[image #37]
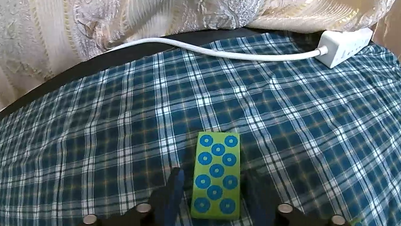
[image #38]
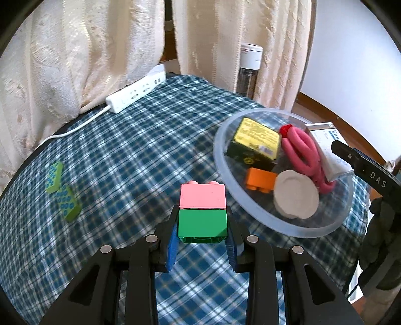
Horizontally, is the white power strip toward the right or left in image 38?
left
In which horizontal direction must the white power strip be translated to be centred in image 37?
left
